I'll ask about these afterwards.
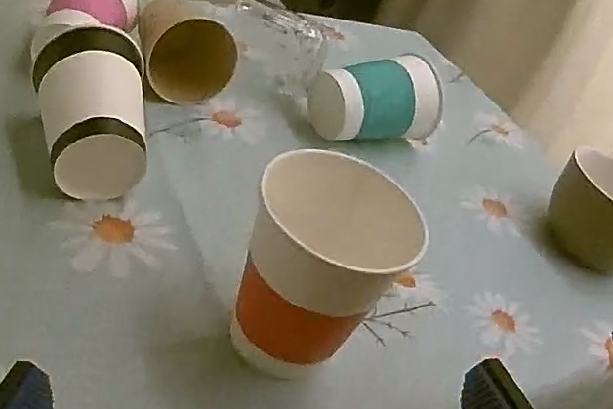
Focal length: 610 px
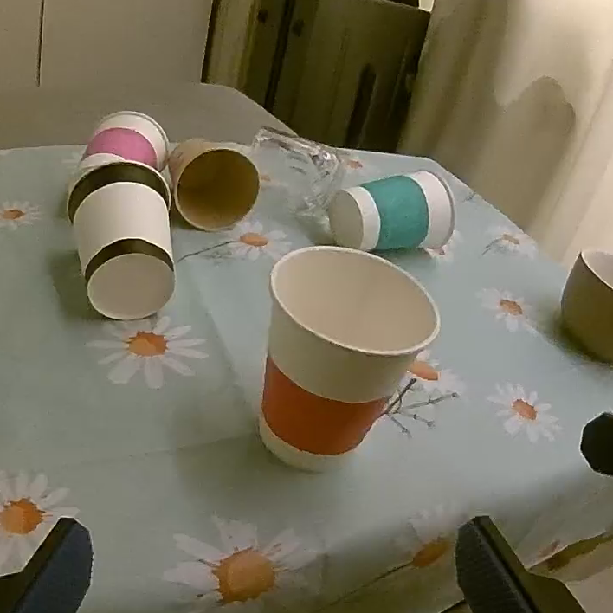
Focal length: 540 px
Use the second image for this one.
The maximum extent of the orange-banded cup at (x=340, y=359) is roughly 9.8 centimetres.
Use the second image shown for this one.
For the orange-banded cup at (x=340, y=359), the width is 6.1 centimetres.
